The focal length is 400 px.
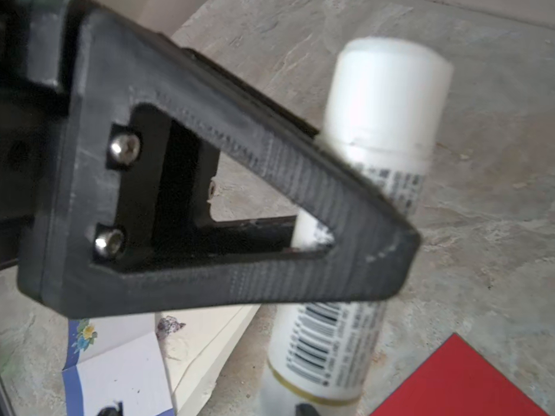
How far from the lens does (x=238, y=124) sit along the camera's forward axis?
0.270 ft

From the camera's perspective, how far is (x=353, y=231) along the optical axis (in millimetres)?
85

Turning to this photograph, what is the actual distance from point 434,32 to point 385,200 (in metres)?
0.54

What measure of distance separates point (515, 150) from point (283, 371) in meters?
0.43

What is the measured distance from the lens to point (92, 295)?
8.8 centimetres

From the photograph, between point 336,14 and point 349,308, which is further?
point 336,14

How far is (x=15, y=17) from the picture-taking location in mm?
75

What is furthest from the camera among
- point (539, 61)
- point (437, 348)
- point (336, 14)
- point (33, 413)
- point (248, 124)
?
point (336, 14)

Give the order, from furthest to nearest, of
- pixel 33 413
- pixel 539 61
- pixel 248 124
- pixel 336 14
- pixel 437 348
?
1. pixel 336 14
2. pixel 539 61
3. pixel 33 413
4. pixel 437 348
5. pixel 248 124

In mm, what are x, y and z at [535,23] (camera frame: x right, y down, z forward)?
(300, -208, 549)

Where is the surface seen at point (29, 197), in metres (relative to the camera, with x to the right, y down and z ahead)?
(-0.057, -0.002, 0.082)

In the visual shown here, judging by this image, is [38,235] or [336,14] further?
[336,14]

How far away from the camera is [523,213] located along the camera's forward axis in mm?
424

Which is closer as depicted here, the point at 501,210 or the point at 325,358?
the point at 325,358

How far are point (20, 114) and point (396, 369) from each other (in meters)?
0.37

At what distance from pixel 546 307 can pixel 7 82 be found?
42.4 cm

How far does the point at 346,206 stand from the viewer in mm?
84

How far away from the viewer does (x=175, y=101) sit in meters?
0.08

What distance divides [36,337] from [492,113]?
58.8cm

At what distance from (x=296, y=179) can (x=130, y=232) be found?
0.138 feet

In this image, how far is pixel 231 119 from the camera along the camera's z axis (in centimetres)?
8.2

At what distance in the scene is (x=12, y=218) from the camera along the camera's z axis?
0.279ft

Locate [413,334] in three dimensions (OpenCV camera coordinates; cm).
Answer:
(11.6, 10.6, 38.9)
